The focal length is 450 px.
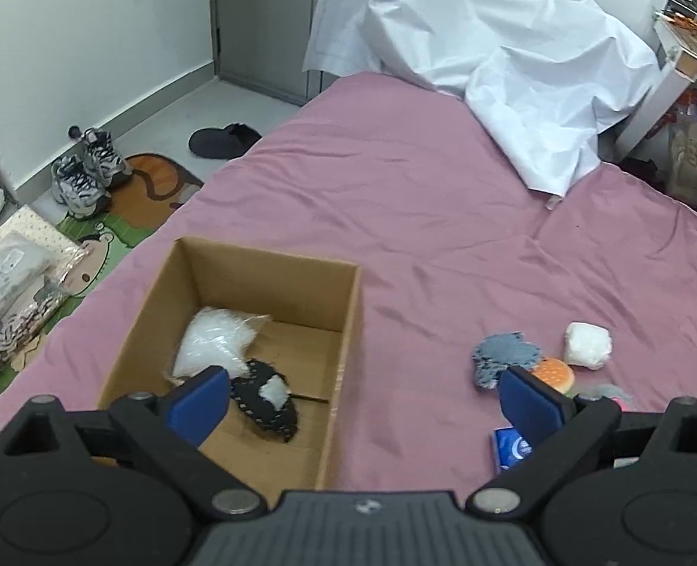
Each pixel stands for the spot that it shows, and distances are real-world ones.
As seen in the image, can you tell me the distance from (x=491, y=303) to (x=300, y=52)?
1236mm

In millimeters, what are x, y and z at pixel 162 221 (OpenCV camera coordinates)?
(-485, -157, 1082)

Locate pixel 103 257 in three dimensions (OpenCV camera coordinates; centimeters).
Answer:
(-61.0, -5.8, 98.8)

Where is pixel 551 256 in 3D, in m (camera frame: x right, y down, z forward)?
(0.227, -0.028, 0.462)

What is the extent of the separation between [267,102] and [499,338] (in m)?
1.361

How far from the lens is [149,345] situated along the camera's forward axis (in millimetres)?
311

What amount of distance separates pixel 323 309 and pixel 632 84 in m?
0.657

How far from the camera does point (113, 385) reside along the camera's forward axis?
0.264 metres

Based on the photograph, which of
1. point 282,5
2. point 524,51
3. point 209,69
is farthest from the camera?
point 209,69

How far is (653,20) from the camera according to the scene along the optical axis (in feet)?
2.310

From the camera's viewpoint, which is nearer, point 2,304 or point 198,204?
point 198,204

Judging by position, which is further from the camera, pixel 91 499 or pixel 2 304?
pixel 2 304

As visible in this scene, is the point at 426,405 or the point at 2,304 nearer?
the point at 426,405

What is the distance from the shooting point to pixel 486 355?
0.369m

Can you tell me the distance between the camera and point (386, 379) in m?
0.373

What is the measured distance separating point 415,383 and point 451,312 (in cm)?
8.2

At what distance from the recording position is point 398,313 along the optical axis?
1.354 ft

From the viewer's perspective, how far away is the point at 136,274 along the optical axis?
0.419 m

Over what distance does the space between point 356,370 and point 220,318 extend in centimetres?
12.1

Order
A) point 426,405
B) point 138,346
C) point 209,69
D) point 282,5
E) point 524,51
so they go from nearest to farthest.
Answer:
point 138,346 → point 426,405 → point 524,51 → point 282,5 → point 209,69

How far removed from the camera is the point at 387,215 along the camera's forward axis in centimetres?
49.3

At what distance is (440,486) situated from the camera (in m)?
0.316

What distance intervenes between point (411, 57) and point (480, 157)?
231mm
